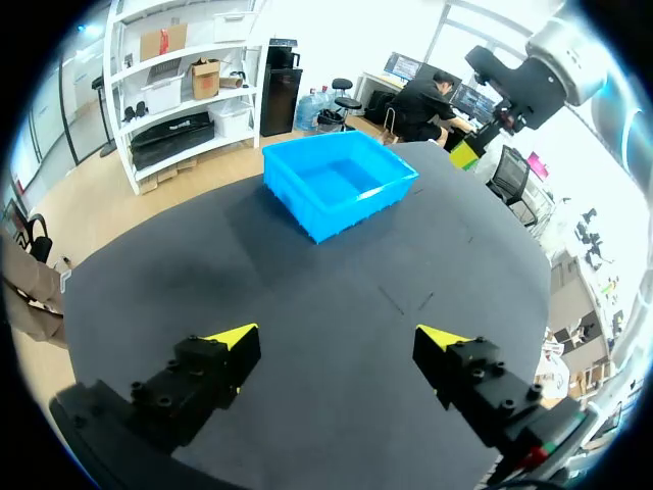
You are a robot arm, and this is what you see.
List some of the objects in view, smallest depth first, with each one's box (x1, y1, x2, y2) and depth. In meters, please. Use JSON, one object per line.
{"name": "blue plastic bin", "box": [262, 131, 418, 243], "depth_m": 0.381}
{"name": "cardboard box", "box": [156, 165, 178, 183], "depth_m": 1.183}
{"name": "white plastic box", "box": [207, 99, 252, 138], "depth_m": 1.262}
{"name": "white metal shelf", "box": [134, 129, 255, 181], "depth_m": 1.335}
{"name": "black mini fridge", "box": [260, 64, 302, 137], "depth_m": 1.373}
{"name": "computer monitor", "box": [450, 84, 495, 124], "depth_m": 1.761}
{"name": "black stool", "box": [332, 79, 362, 132], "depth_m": 1.791}

